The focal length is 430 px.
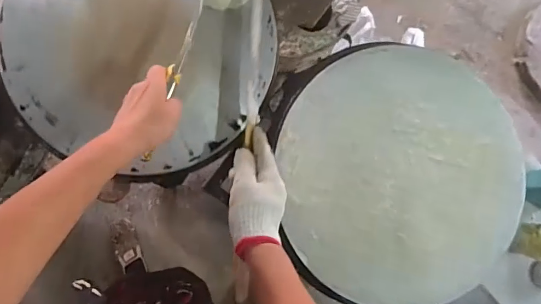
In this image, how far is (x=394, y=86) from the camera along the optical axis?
66.6 centimetres

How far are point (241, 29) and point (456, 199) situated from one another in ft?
1.34

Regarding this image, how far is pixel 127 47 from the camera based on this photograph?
585mm

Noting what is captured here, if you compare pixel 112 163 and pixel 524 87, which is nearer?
pixel 112 163

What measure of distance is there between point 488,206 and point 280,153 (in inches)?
12.86

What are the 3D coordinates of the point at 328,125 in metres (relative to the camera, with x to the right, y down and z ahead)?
(0.082, -0.040, 0.648)

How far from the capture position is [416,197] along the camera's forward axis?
0.67 meters

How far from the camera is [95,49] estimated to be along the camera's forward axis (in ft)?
1.89

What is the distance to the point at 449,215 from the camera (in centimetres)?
68.0

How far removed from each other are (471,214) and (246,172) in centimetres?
36.7

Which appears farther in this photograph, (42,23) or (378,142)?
(378,142)

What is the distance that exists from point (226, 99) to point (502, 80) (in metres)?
1.47

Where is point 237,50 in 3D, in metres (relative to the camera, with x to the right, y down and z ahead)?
(-0.051, -0.151, 0.625)

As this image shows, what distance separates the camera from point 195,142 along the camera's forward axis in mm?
602

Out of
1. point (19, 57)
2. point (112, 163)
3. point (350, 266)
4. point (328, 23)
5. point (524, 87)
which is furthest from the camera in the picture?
point (524, 87)

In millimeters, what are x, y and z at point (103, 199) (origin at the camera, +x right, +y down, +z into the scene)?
(-547, 157, 1333)

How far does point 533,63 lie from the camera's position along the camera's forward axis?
1.69 meters

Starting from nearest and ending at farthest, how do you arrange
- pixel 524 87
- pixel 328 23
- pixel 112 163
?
pixel 112 163 → pixel 328 23 → pixel 524 87

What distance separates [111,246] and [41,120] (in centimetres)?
88.5

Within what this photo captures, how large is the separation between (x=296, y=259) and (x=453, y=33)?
1.39 metres

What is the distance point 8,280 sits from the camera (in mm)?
336

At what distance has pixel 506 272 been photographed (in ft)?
3.54

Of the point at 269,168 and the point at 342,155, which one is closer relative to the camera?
the point at 269,168
